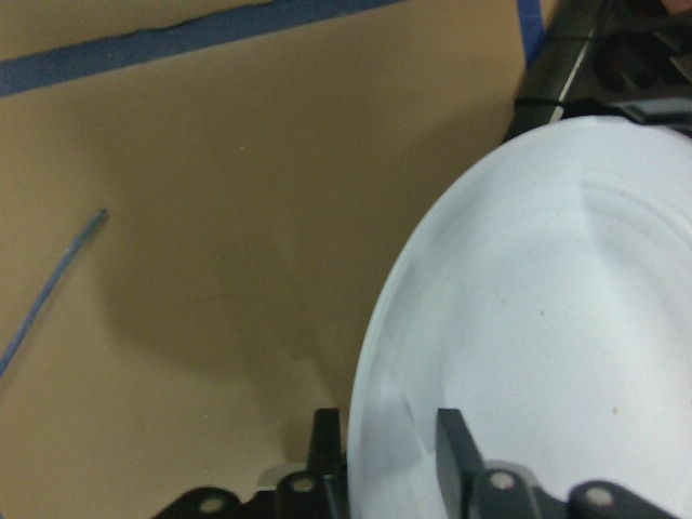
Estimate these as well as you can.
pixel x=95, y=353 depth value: 17.0 centimetres.
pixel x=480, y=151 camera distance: 19.2 centimetres.
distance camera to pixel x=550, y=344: 17.6 centimetres.
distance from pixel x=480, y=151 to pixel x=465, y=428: 10.3 centimetres.
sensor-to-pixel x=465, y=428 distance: 14.3 centimetres.
